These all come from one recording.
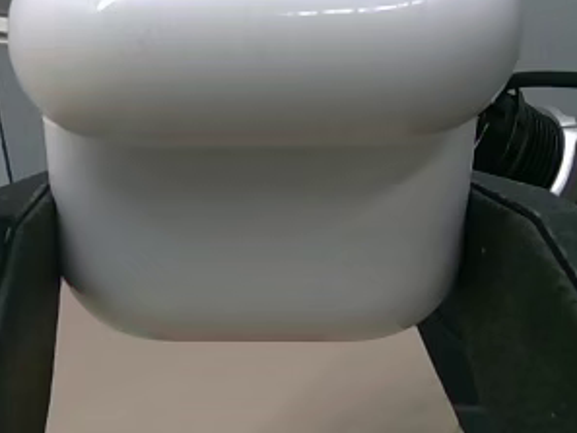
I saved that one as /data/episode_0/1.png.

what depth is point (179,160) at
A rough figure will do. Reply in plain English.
Approximately 8 cm.

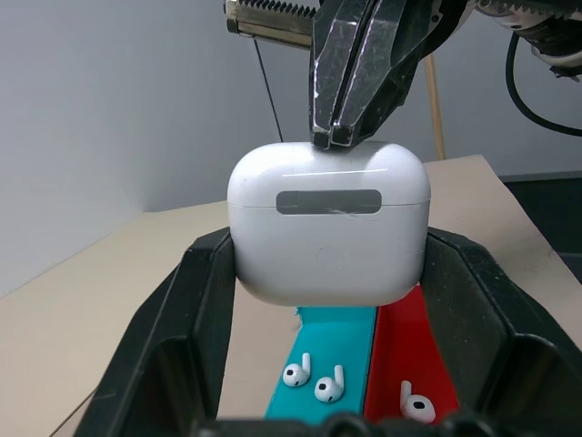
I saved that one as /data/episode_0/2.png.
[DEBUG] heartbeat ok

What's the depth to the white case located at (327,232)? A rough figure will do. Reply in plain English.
Its depth is about 9 cm.

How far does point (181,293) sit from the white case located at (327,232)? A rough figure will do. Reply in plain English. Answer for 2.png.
Just about 4 cm.

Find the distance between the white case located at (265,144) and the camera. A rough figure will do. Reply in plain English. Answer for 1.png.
That's 8 cm.

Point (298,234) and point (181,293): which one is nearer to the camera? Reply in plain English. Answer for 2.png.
Point (181,293) is closer.

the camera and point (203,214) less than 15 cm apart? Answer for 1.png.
Yep

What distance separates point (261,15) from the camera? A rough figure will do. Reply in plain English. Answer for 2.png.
Roughly 12 cm.

